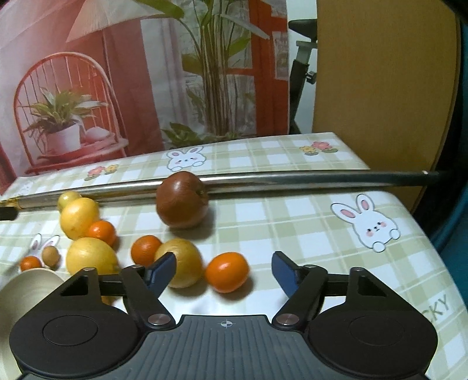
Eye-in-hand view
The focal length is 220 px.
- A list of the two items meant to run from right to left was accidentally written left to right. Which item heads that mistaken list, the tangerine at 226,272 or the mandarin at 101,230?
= the mandarin
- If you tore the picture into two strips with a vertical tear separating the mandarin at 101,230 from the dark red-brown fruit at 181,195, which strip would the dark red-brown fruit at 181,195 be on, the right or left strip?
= right
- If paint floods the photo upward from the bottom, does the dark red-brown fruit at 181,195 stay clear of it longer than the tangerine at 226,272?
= yes
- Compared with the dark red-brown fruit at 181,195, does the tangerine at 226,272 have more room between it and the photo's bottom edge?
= no
